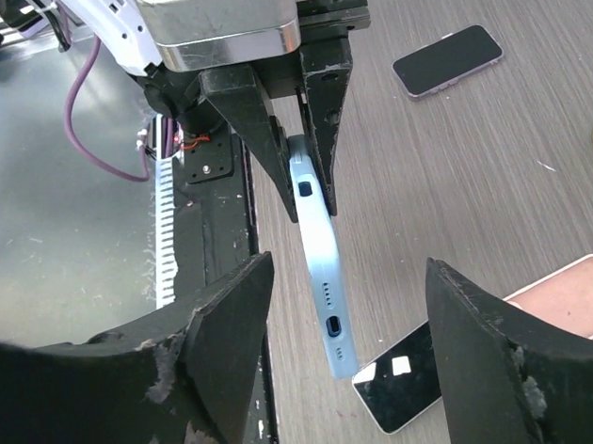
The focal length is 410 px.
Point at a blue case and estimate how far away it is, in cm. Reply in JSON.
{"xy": [318, 234], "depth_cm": 15.2}
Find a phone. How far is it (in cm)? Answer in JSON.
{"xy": [428, 70], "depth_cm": 57.3}
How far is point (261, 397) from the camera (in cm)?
45.3
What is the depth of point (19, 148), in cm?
64.5
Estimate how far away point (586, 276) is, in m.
0.445
